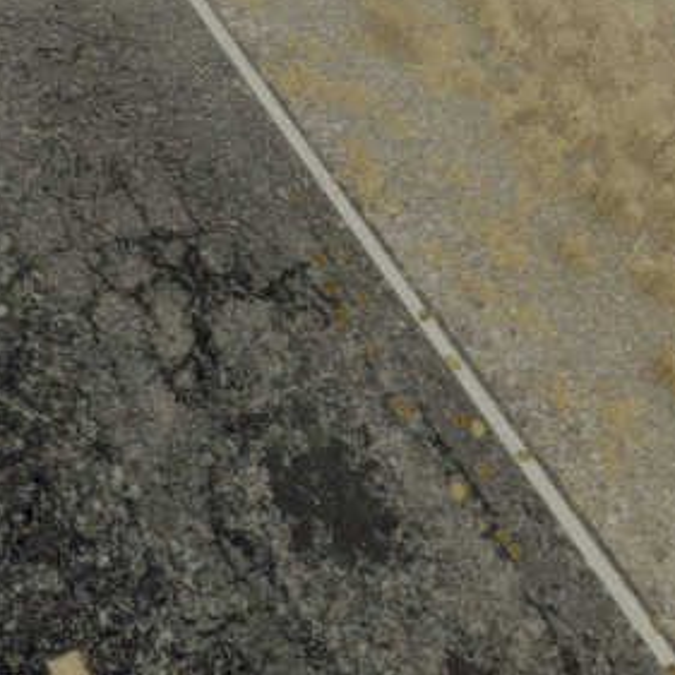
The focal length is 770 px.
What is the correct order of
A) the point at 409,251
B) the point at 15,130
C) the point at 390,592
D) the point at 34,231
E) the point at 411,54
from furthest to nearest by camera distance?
1. the point at 411,54
2. the point at 409,251
3. the point at 15,130
4. the point at 34,231
5. the point at 390,592

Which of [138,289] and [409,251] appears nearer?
[138,289]

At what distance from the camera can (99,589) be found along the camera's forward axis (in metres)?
4.25

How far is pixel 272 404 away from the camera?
542cm

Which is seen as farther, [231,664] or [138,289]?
[138,289]

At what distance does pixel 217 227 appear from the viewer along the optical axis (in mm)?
6244

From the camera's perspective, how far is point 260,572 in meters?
4.65

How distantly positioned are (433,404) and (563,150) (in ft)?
12.2

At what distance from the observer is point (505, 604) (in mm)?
5157

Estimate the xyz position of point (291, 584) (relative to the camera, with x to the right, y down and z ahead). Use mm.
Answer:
(-299, 1560, 4674)

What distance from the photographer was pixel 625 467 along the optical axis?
255 inches

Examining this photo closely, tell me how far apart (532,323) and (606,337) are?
78 cm

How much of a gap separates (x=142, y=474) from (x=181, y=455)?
0.29 metres

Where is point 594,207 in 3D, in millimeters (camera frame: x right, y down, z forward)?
(2516, -1246, 8230)

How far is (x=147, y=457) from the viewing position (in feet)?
15.9

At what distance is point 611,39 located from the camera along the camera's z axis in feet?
33.9

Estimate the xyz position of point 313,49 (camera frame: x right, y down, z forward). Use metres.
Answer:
(-0.31, -2.94, 8.31)

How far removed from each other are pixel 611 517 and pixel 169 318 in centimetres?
371

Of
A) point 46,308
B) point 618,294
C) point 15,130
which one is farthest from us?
point 618,294

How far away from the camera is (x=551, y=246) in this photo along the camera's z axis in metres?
7.80

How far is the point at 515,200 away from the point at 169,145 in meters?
3.48

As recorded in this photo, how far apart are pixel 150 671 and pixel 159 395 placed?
183cm

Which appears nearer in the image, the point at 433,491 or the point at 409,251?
the point at 433,491
